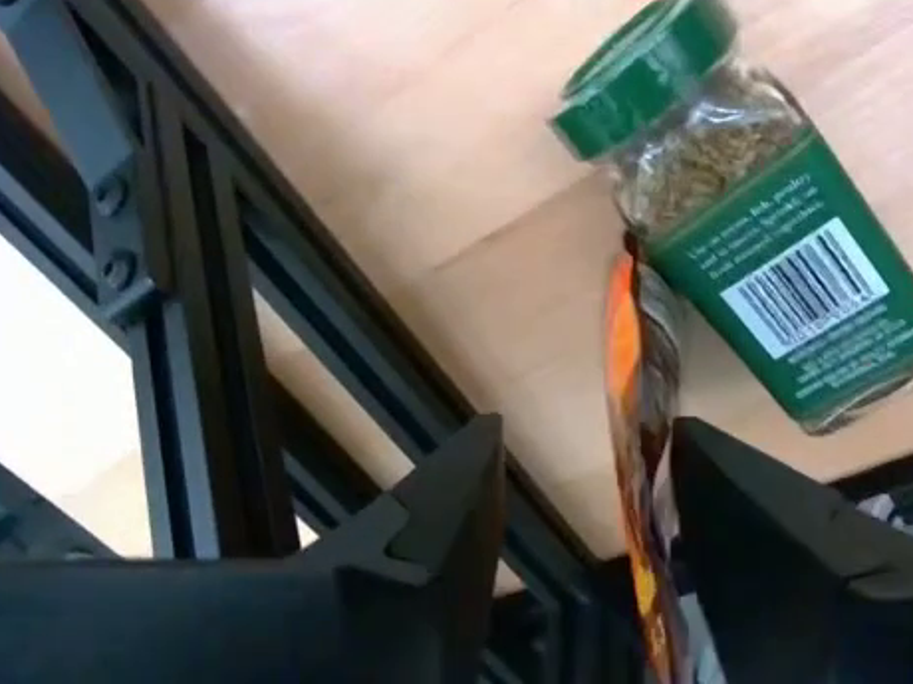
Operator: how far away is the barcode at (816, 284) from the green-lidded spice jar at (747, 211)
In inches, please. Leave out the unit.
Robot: 1.0
